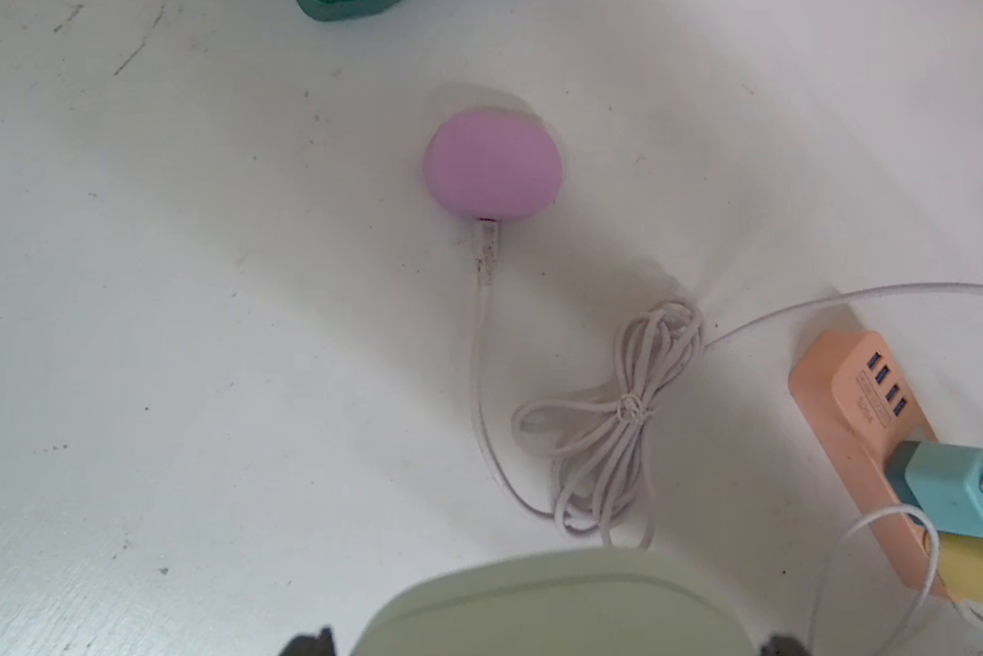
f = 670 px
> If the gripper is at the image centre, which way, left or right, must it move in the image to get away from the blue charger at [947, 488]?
Left.
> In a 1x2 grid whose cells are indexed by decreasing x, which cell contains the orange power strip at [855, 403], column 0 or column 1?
Column 0.
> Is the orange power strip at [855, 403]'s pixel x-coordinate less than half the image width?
No.
